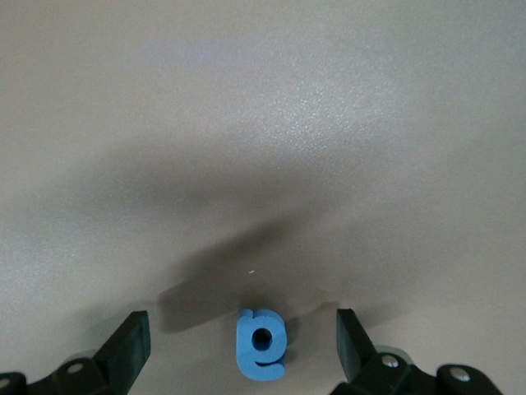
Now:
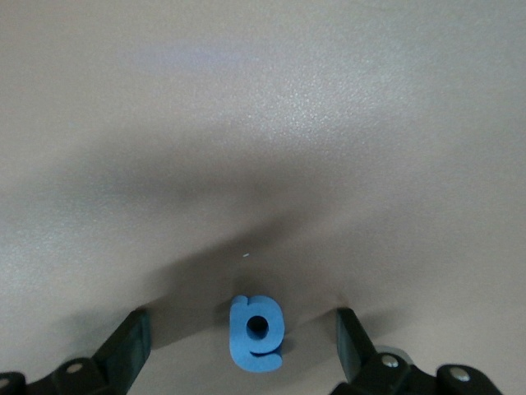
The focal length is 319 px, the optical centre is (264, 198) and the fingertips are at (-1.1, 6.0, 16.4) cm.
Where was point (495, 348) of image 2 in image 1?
[490, 347]
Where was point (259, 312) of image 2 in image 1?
[263, 325]
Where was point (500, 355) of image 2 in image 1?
[495, 354]
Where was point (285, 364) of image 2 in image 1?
[287, 371]
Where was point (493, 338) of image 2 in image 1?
[488, 337]
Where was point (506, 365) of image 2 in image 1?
[502, 363]
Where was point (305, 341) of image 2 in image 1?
[306, 340]
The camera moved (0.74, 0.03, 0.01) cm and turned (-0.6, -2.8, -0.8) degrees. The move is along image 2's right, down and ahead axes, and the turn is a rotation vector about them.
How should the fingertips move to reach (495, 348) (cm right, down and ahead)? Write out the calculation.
Match in image 1: (490, 347)
Lens distortion: small
Corrected for the turn = (490, 347) rotated by (0.6, 2.8, 0.8) degrees = (511, 352)
Parallax in x = 511 - 495 = 16 px
Pixels from centre = 511 - 264 = 247 px
Depth = (focal length × move right - pixels from centre × move ahead) / parallax = (319 × 0.74 - 247 × 0.01) / 16 = (236.06 - 2.47) / 16 = 233.59 / 16 = 14.6 cm
Right of the camera = (x - centre x) × depth / focal length = (495 - 264) × 14.6 / 319 = 10.6 cm
Down from the camera = (y - centre y) × depth / focal length = (348 - 198) × 14.6 / 319 = 6.9 cm
From the fingertips = (right, down, depth) - fingertips = (10.6, 6.9, 14.6) - (-1.1, 6.0, 16.4) = (11.7, 0.9, -1.8) cm
Would closing now pinch that exact spot? no
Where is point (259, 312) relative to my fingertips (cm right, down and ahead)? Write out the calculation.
Match in image 1: (263, 325)
Lens distortion: small
Corrected for the turn = (263, 325) rotated by (0.6, 2.8, 0.8) degrees = (277, 321)
Parallax in x = 277 - 259 = 18 px
Pixels from centre = 277 - 264 = 13 px
Depth = (focal length × move right - pixels from centre × move ahead) / parallax = (319 × 0.74 - 13 × 0.01) / 18 = (236.06 - 0.13) / 18 = 235.93 / 18 = 13.1 cm
Right of the camera = (x - centre x) × depth / focal length = (259 - 264) × 13.1 / 319 = -0.2 cm
Down from the camera = (y - centre y) × depth / focal length = (312 - 198) × 13.1 / 319 = 4.7 cm
From the fingertips = (right, down, depth) - fingertips = (-0.2, 4.7, 13.1) - (-1.1, 6.0, 16.4) = (0.9, -1.3, -3.3) cm
Would closing now pinch that exact spot? maybe
